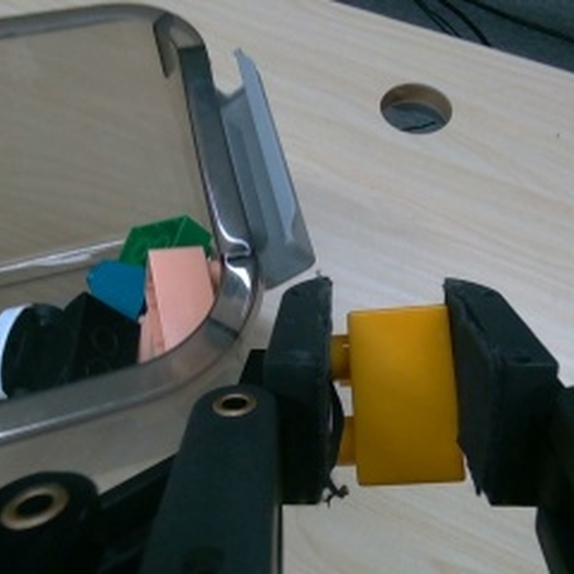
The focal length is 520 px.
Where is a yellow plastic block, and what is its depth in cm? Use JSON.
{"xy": [398, 338], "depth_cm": 9.4}
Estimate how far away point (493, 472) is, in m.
0.077
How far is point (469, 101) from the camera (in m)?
0.364
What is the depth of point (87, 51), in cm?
20.7
